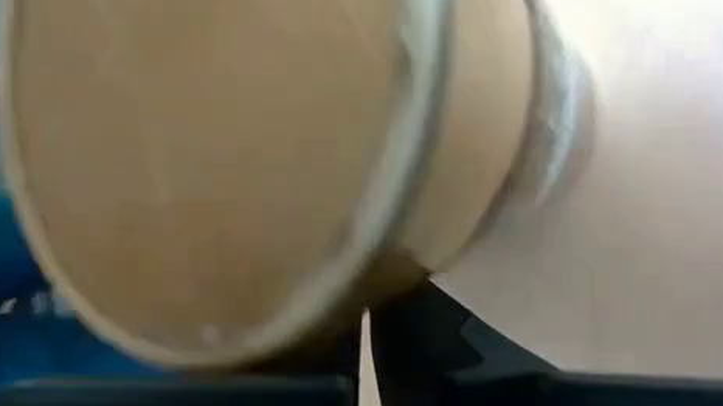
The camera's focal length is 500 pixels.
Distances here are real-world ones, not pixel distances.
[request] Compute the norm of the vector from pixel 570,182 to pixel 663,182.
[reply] 2.0 centimetres
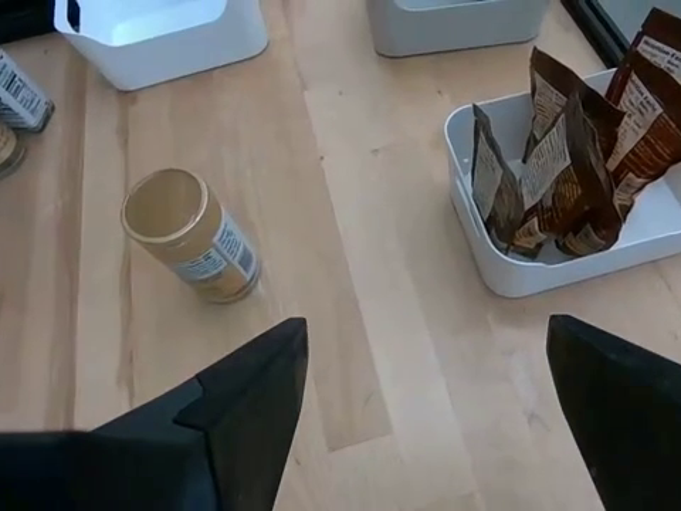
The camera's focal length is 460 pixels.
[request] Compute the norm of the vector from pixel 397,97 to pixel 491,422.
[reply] 31.9 centimetres
